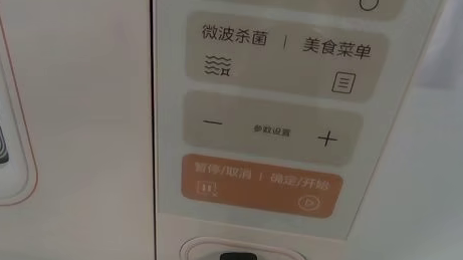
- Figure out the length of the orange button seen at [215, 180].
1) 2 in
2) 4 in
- 1
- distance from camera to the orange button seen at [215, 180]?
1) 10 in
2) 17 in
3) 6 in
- 3
